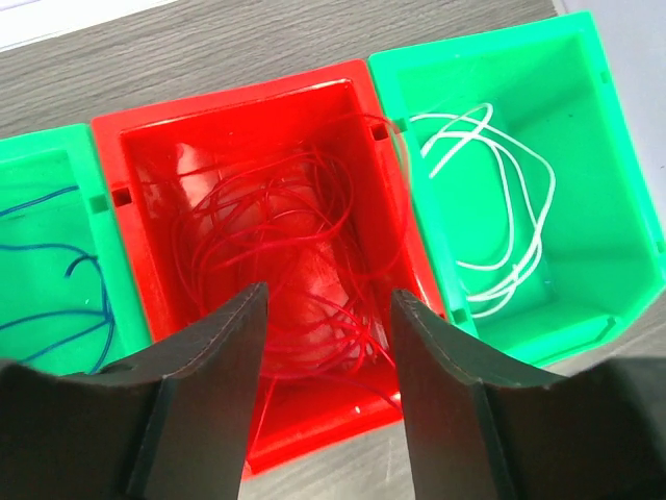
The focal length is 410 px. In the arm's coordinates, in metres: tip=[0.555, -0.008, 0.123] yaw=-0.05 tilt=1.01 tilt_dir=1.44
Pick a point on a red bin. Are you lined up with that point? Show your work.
Red bin: at (234, 125)
Going straight down, the gripper lands at: (310, 299)
Gap right in the image ≈ -0.040 m
Gap up in the image ≈ 0.080 m
Image right, in the arm's axes = (cos(yaw), sin(yaw)) = (cos(-0.05), sin(-0.05)) = (0.999, -0.050)
Image up, in the arm's axes = (-sin(yaw), cos(yaw)) = (0.050, 0.999)
Move = gap right × image right + gap up × image up = -0.040 × (0.999, -0.050) + 0.080 × (0.050, 0.999) = (-0.036, 0.082) m
New position = tip + move = (0.555, -0.008) + (-0.036, 0.082) = (0.519, 0.074) m
Distance to move = √((-0.036)² + 0.082²) = 0.090 m
Lined up (within 0.02 m)? 0.090 ≥ 0.02, so no
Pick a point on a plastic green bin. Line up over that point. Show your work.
Plastic green bin: at (542, 72)
Going straight down, the gripper lands at: (310, 299)
Gap right in the image ≈ 0.125 m
Gap up in the image ≈ 0.126 m
Image right, in the arm's axes = (cos(yaw), sin(yaw)) = (cos(-0.05), sin(-0.05)) = (0.999, -0.050)
Image up, in the arm's axes = (-sin(yaw), cos(yaw)) = (0.050, 0.999)
Move = gap right × image right + gap up × image up = 0.125 × (0.999, -0.050) + 0.126 × (0.050, 0.999) = (0.131, 0.120) m
New position = tip + move = (0.555, -0.008) + (0.131, 0.120) = (0.686, 0.112) m
Distance to move = √(0.131² + 0.120²) = 0.178 m
Lined up before moving (within 0.02 m)? 0.178 ≥ 0.02, so no
